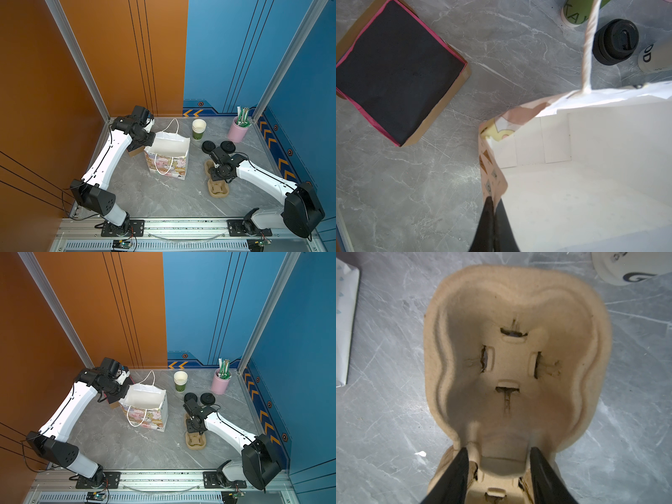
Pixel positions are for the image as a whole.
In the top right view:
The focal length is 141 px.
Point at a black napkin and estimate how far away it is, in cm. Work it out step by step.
Pixel: (395, 72)
Edges: (364, 108), (430, 34)
Size in the image = sqrt((430 - 364)**2 + (108 - 34)**2) = 99 px
Physical size ~ 19.3 cm
Depth = focal length * physical size / size in the image = 141 * 19.3 / 99 = 27.5 cm
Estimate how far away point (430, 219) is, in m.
0.334
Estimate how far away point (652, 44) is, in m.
0.329
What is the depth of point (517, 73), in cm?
34.1
